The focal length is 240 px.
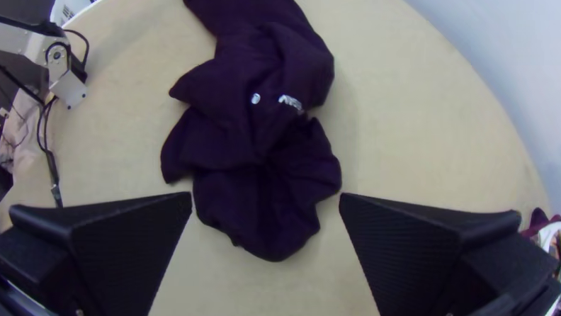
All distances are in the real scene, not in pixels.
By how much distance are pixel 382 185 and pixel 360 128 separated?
0.080m

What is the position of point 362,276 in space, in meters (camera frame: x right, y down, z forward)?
(0.098, 0.142, 0.253)

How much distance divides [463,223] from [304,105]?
0.201 m

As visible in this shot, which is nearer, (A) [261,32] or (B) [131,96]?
(A) [261,32]

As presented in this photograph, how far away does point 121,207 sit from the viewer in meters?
0.061

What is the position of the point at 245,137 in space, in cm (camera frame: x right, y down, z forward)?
(-3.3, -2.0, 22.7)

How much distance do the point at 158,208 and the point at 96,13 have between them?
634 millimetres

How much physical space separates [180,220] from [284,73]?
182mm

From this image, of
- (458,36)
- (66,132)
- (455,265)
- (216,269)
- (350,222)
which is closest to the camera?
(455,265)

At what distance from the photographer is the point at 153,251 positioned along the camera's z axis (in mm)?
72

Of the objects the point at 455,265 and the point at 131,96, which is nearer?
the point at 455,265

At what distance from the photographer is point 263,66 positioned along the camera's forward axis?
0.237m

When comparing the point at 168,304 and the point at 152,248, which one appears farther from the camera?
the point at 168,304

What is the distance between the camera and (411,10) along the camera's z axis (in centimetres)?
39.6

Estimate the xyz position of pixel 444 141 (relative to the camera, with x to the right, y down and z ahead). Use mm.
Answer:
(249, -19, 307)

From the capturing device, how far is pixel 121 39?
35.7cm

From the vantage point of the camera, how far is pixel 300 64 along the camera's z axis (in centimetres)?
23.2

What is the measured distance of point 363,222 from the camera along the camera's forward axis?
0.090 m

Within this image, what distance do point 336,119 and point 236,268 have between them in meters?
0.222

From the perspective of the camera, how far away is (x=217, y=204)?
235 millimetres

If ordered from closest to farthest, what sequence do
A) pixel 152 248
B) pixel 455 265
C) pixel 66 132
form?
1. pixel 455 265
2. pixel 152 248
3. pixel 66 132

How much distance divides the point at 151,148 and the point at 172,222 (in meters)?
0.246

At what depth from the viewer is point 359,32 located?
364 millimetres
